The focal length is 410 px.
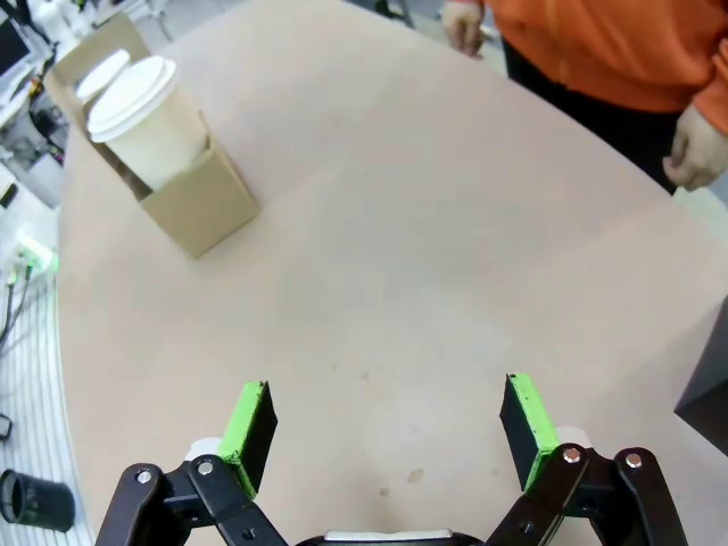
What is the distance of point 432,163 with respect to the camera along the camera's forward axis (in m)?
0.374

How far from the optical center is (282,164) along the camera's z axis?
1.399 feet

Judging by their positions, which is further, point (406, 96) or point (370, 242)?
point (406, 96)

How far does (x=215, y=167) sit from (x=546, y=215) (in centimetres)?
28.5

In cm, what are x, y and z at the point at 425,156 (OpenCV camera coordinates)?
(5.9, -12.0, 38.1)

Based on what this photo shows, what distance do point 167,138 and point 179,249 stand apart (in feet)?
0.448

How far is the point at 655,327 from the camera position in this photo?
0.248m

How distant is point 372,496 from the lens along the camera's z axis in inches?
9.65

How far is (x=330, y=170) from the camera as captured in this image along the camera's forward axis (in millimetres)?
403

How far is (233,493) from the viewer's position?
0.090m

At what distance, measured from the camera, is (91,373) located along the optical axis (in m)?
0.356

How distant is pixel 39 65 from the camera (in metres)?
1.837

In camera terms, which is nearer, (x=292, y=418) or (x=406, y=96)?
(x=292, y=418)

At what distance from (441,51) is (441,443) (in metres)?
0.460

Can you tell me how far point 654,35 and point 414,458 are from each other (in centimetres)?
44.0

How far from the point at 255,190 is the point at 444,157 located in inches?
7.68

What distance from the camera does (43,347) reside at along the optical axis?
59.7cm

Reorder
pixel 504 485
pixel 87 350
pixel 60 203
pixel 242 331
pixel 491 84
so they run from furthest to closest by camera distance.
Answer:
pixel 60 203 > pixel 491 84 > pixel 87 350 > pixel 242 331 > pixel 504 485

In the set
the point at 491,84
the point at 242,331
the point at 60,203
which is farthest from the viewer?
the point at 60,203

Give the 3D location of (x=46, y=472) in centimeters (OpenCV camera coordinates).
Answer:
(-50.8, 30.4, 46.8)

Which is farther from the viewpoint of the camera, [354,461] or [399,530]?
[354,461]

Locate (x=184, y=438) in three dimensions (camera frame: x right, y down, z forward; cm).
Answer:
(-14.5, 12.6, 29.7)

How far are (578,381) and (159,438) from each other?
327mm
